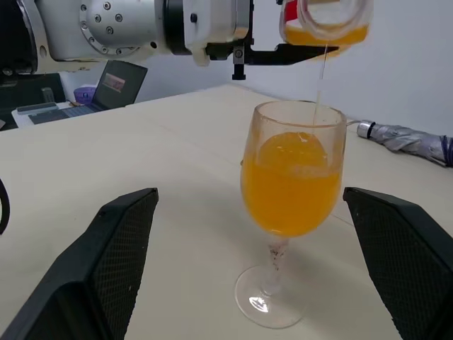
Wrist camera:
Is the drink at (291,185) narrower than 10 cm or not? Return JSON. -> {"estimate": true}
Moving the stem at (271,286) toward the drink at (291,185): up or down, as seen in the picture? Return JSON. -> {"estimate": "up"}
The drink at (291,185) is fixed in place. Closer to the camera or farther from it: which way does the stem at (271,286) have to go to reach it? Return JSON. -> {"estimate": "closer"}
